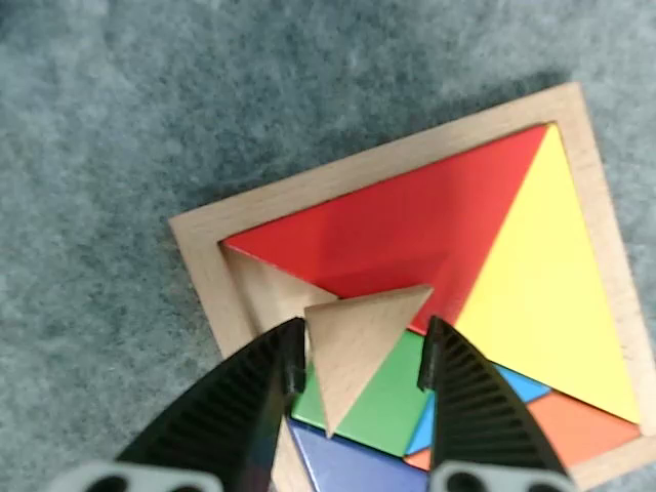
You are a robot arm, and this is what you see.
Prompt: quick q: the plain wooden triangle near [355, 344] under 0.3 m from the cam? (yes/no)
Response: Yes.

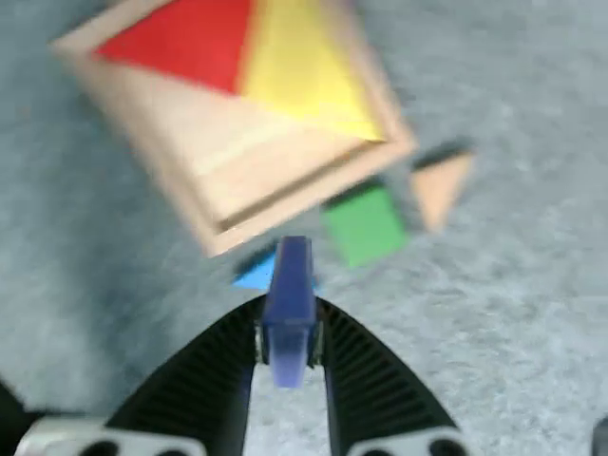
Prompt: quick q: the pale wood-coloured triangle near [439, 186] under 0.16 m from the cam? (yes/no)
Response: No.

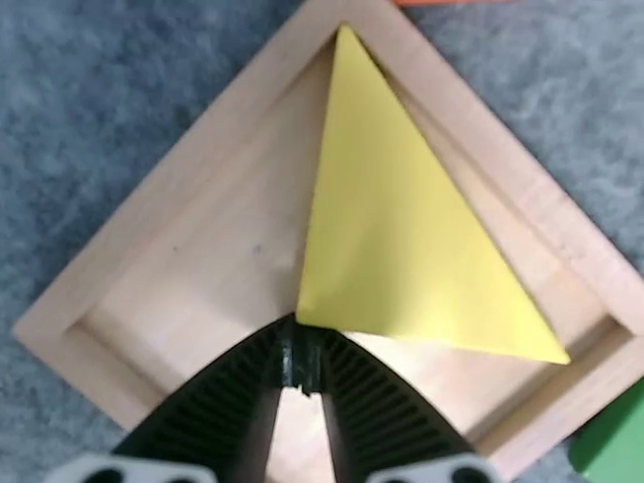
Prompt: quick q: pixel [493, 470] under 0.033 m from the cam? (yes/no)
Response: No.

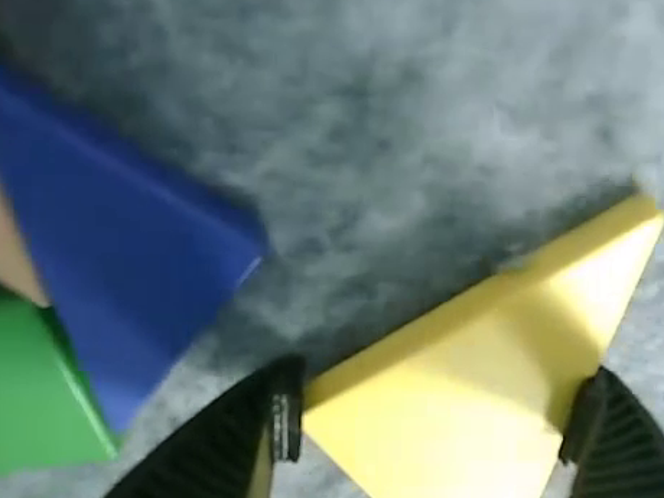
Prompt: quick q: the flat yellow triangle near [492, 371] under 0.2 m from the cam? (yes/no)
Response: Yes.

